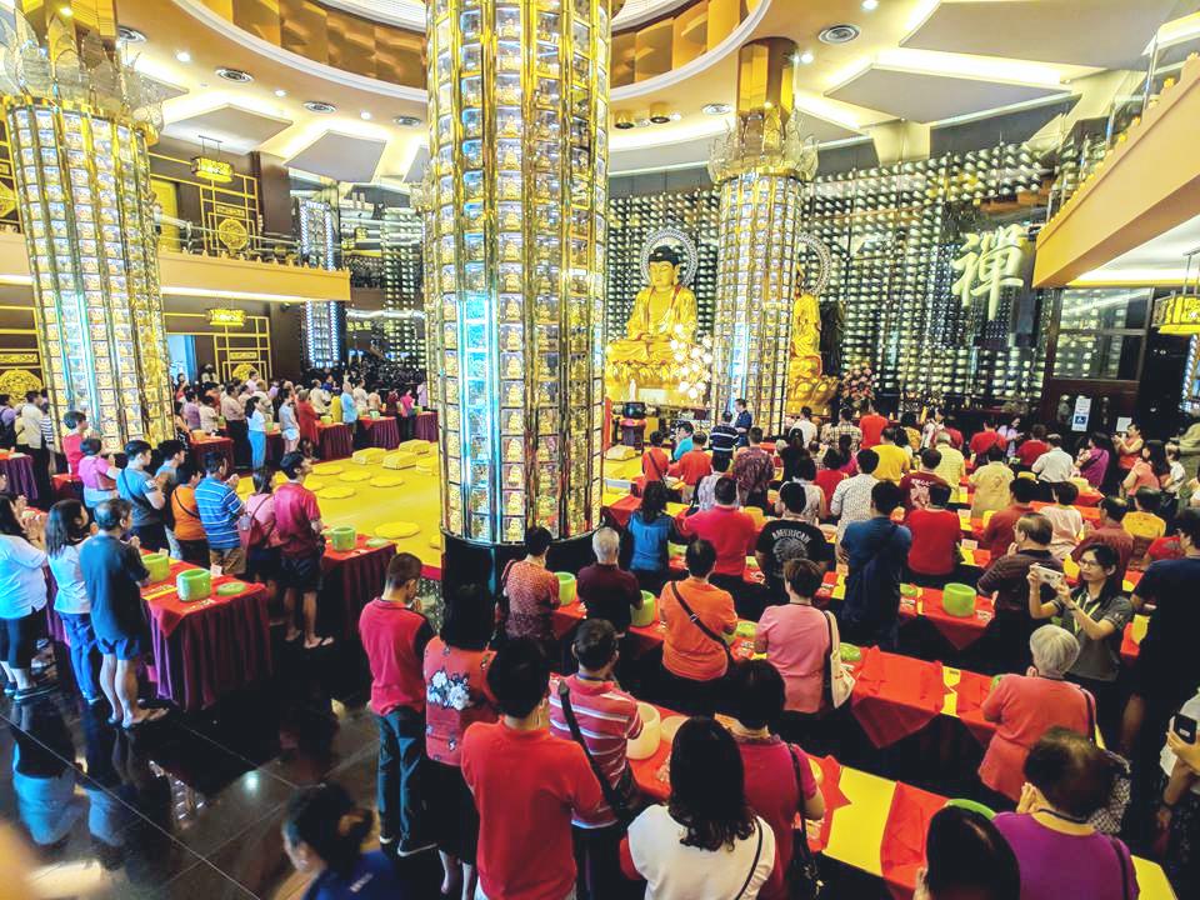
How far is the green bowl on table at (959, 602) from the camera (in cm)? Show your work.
Endpoints: (959, 583), (960, 618)
True size ~ 20.9 cm
Size in pixels = sqrt((960 - 959)**2 + (618 - 583)**2) = 35 px
Focal length ~ 630 px
Distance from the camera = focal length * true size / size in pixels = 630 * 20.9 / 35 = 376.2 cm
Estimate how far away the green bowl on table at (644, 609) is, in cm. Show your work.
Endpoints: (644, 590), (644, 627)
True size ~ 22.0 cm
Size in pixels = 627 - 590 = 37 px
Distance from the camera = focal length * true size / size in pixels = 630 * 22.0 / 37 = 374.6 cm
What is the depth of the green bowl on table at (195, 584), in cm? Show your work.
Endpoints: (175, 584), (211, 584)
True size ~ 23.1 cm
Size in pixels = 211 - 175 = 36 px
Distance from the camera = focal length * true size / size in pixels = 630 * 23.1 / 36 = 404.2 cm
